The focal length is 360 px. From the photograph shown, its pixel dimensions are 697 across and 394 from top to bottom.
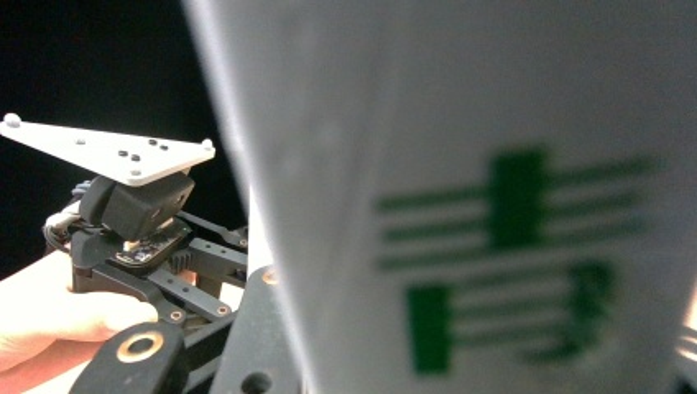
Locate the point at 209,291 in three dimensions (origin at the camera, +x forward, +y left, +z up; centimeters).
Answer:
(24.4, 9.4, -6.5)

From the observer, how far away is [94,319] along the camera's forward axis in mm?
172

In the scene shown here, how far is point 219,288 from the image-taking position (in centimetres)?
24.6

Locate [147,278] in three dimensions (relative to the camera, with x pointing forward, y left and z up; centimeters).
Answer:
(19.0, 10.7, -4.4)

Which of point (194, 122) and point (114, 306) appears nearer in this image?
point (114, 306)

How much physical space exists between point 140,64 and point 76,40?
14.9 cm

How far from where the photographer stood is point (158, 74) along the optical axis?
104.9 cm

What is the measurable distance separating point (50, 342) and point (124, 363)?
0.19 m

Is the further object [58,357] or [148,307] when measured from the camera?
[58,357]

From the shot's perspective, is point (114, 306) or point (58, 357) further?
point (58, 357)

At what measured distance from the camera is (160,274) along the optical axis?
196 millimetres

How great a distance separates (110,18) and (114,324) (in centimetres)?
106.9

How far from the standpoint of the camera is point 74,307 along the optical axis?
175 mm

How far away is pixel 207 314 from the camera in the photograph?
188 millimetres

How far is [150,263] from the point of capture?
19.3 centimetres

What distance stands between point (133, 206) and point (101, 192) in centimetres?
1.6

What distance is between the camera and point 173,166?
0.648 feet

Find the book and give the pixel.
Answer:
(495, 204)
